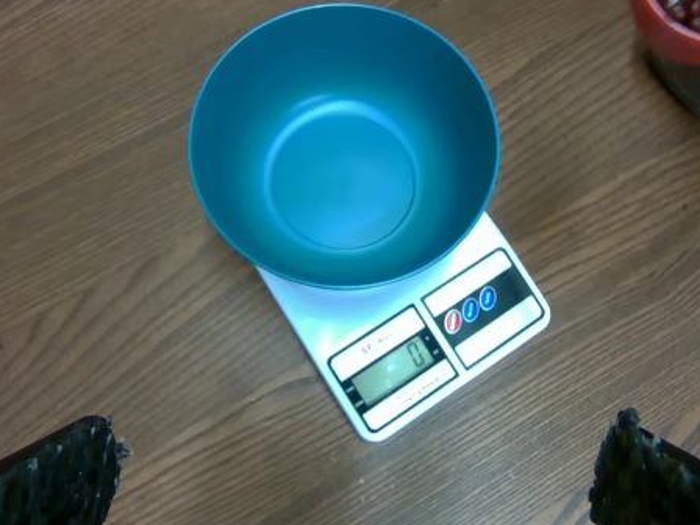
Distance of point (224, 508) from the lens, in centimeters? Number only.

31.9

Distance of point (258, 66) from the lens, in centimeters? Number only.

30.5

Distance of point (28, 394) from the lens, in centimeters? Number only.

33.5

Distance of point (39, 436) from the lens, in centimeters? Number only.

32.8

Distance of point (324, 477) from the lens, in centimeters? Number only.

32.5

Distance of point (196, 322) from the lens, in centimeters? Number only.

34.9

